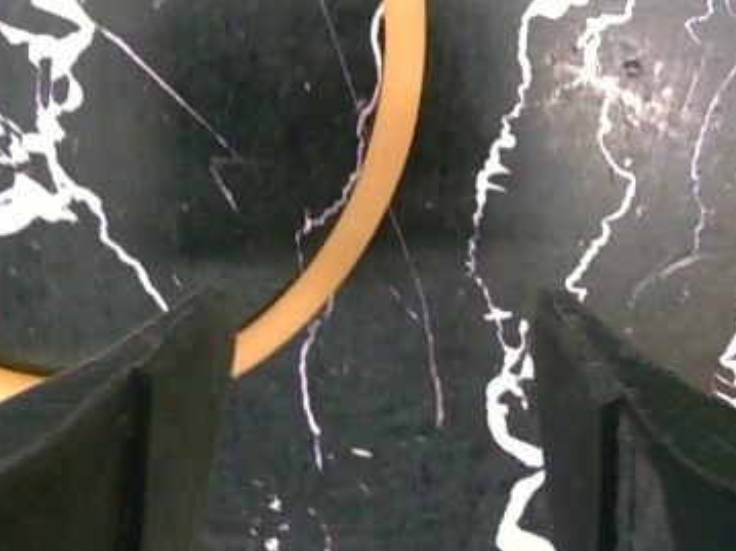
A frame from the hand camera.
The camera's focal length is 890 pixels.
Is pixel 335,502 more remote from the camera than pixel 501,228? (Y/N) Y
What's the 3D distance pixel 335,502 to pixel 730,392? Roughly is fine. 0.09 metres
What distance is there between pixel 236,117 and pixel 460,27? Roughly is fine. 0.05 metres
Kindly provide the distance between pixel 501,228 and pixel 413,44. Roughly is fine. 0.04 metres
